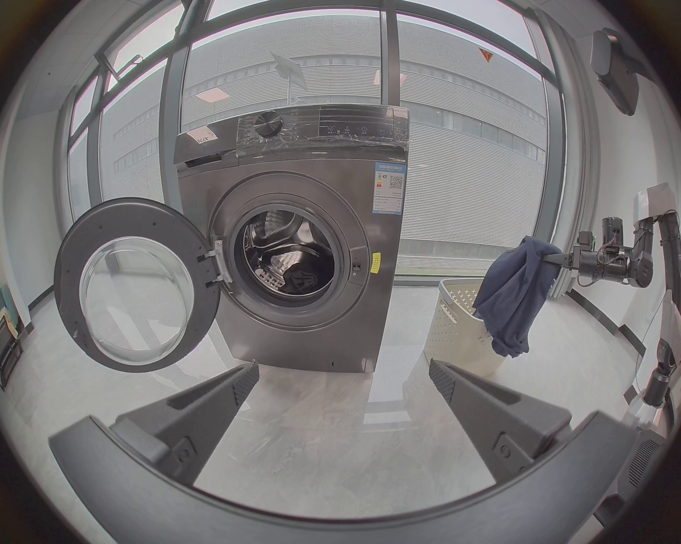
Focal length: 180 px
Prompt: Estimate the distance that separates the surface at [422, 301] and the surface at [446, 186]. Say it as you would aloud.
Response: seven hundred eighty-eight millimetres

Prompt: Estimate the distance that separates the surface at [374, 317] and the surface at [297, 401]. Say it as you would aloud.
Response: four hundred ten millimetres

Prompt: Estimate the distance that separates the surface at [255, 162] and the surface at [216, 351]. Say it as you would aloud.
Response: eight hundred six millimetres

